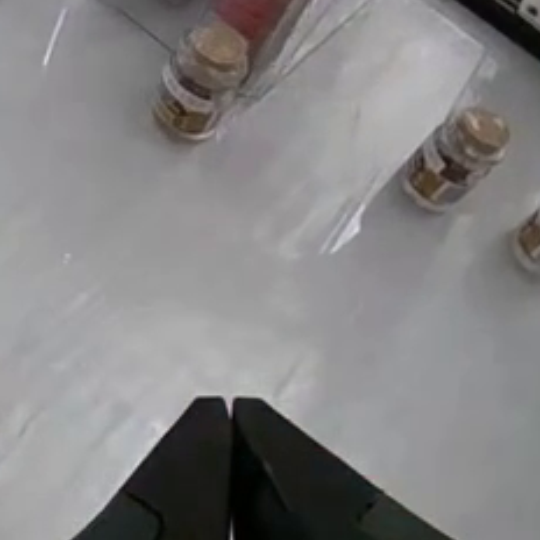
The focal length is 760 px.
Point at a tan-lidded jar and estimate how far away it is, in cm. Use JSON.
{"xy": [464, 147], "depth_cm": 43.6}
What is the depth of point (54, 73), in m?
0.432
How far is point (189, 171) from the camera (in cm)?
42.8
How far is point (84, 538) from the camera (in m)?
0.066
